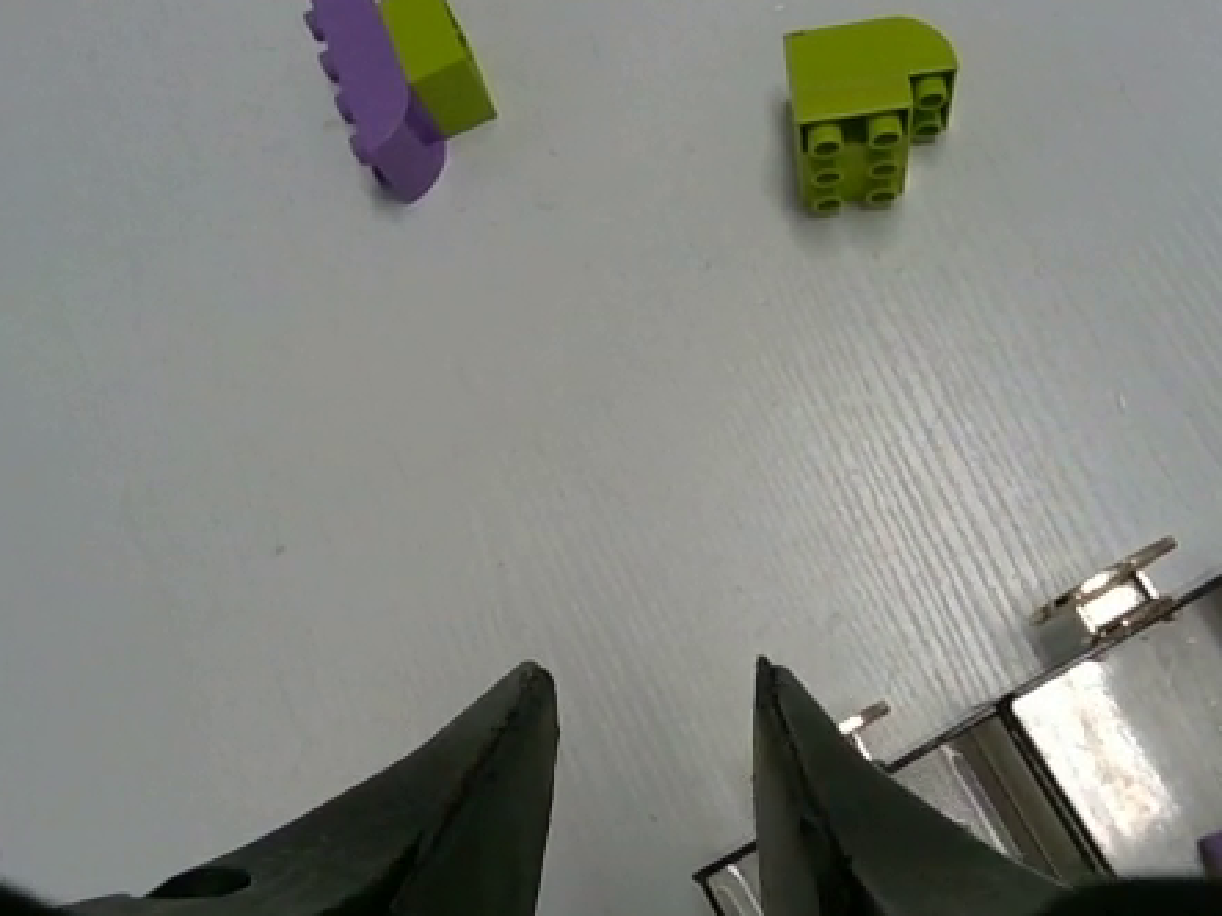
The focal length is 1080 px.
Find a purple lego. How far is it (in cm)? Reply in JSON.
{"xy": [395, 139], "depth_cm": 32.5}
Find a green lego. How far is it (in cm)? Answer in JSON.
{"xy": [873, 84], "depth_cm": 29.2}
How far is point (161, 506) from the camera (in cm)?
34.5
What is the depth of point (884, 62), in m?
0.296
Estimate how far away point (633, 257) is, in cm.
33.7
